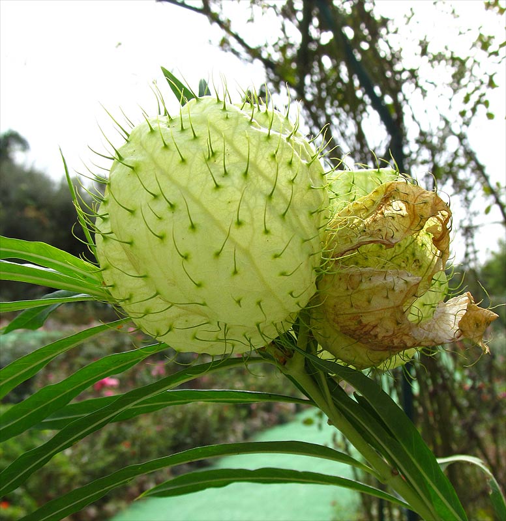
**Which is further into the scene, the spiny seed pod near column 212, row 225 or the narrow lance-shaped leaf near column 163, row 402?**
Farther: the narrow lance-shaped leaf

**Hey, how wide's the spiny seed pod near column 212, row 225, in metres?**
I'd estimate 0.059 m.

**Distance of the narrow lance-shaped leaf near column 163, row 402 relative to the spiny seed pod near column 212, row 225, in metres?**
Approximately 0.103 m.

